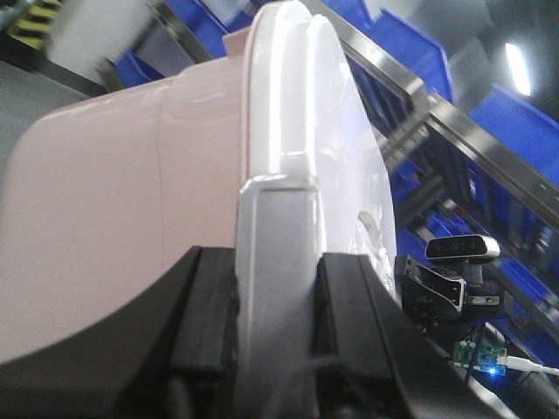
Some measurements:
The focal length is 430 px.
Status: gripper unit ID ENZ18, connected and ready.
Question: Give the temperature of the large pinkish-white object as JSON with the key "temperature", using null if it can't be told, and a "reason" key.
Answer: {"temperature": null, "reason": "A photo can't show how warm or cold the object is."}

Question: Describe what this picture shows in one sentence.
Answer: A large pinkish-white object fills much of the view above black gripper parts, with black and white equipment at the right and blurred blue and metal structures behind.

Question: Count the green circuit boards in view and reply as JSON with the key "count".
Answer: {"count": 1}

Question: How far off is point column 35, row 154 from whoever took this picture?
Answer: About 0.220m

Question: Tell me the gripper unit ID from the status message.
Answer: The gripper unit ID is ENZ18.

